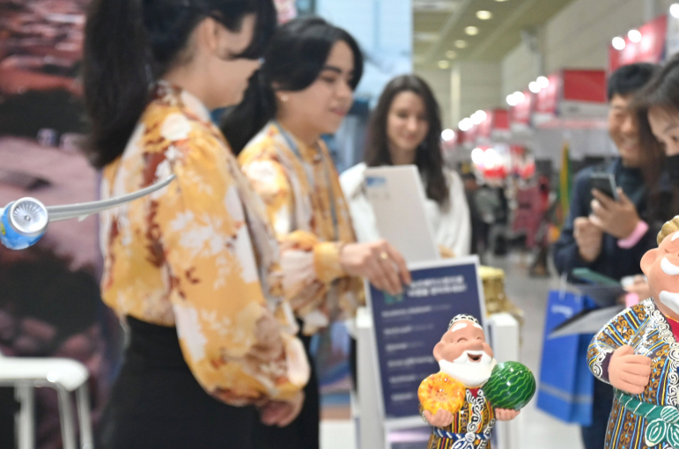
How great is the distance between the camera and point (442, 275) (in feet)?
7.47

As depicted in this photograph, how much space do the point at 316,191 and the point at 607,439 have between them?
1603 millimetres

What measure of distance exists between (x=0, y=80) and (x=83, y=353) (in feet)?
3.46

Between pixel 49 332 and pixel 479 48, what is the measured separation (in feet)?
62.5

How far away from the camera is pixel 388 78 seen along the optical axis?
4146 mm

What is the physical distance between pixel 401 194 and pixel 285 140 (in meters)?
0.36

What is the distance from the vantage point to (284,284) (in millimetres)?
2135

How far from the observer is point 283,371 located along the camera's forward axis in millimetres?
1744

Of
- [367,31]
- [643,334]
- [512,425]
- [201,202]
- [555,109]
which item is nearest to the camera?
[643,334]

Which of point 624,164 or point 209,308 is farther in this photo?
point 624,164

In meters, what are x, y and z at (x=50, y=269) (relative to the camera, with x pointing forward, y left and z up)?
(3.39, 1.07, -0.17)

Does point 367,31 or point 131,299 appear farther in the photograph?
point 367,31

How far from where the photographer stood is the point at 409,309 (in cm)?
228

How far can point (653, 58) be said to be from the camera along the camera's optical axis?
26.5ft

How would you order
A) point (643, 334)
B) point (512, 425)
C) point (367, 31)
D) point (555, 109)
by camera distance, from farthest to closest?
point (555, 109) > point (367, 31) > point (512, 425) > point (643, 334)

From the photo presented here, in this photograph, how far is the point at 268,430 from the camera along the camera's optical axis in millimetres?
1838

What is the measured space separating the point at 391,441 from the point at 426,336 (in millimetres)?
413

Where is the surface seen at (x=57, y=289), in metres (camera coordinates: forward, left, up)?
(3.40, 1.05, -0.24)

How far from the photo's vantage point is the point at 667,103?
5.85 feet

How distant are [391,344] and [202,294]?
843mm

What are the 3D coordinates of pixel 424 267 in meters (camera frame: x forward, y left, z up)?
(2.27, -0.22, -0.11)

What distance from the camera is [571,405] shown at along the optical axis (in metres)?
2.18
